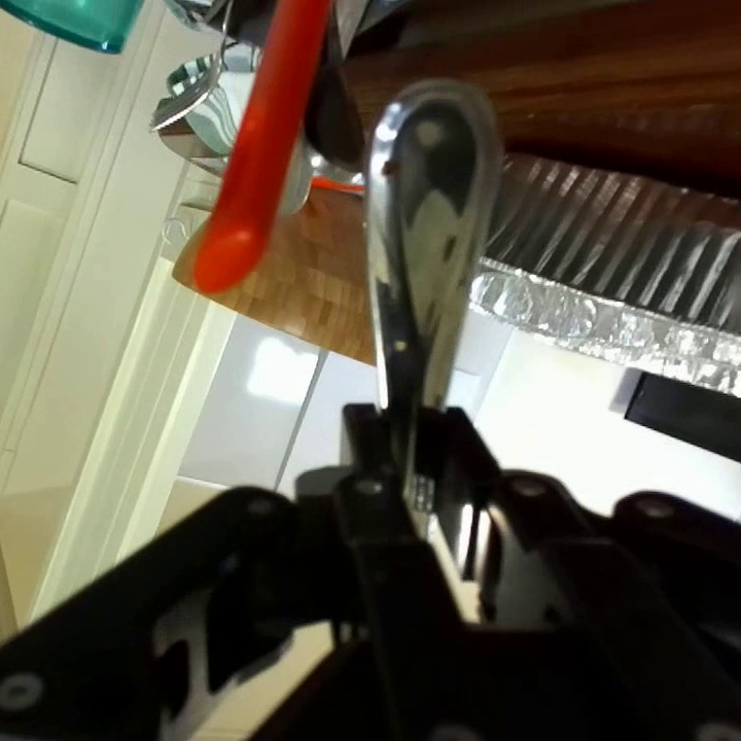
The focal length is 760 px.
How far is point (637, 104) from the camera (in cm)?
29.0
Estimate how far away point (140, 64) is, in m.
1.984
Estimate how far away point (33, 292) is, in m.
2.115
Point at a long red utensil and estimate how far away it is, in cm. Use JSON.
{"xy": [238, 230], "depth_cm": 11.7}
